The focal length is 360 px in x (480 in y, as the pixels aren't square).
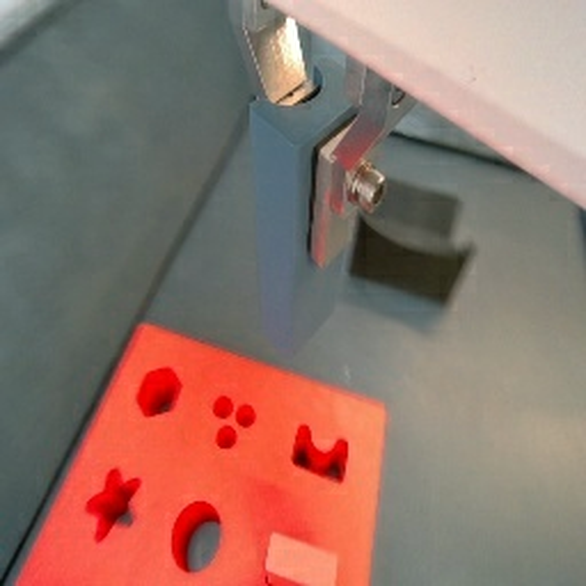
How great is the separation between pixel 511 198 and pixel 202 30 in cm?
47.6

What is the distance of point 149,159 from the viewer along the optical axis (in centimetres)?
43.2

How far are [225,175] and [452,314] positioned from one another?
330mm

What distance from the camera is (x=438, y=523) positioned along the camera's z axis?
307 mm

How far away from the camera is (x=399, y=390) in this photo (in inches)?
14.28

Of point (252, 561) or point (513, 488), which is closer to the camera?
point (252, 561)

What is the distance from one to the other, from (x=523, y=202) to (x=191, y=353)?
1.536 ft

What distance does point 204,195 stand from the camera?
0.489m

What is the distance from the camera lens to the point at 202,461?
28.0 centimetres

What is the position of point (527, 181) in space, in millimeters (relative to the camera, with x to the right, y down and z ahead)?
(350, -124, 514)

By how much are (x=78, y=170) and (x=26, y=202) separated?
5.7 cm

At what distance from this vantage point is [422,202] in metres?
0.451

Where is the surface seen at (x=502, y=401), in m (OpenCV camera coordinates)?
(0.218, 0.080, 0.358)

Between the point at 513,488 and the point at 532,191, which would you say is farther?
the point at 532,191

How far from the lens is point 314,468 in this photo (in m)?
0.301

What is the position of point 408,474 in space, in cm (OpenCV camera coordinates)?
(11.2, 12.3, 32.5)

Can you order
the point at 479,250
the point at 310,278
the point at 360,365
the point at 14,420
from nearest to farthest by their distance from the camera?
the point at 310,278
the point at 14,420
the point at 360,365
the point at 479,250

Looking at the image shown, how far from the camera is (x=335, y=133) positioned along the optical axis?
121 mm

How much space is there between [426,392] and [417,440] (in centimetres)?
4.1

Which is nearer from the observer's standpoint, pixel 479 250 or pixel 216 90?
pixel 479 250

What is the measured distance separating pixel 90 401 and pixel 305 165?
322 millimetres

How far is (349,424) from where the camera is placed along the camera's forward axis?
0.294m

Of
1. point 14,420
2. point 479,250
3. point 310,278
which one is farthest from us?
point 479,250
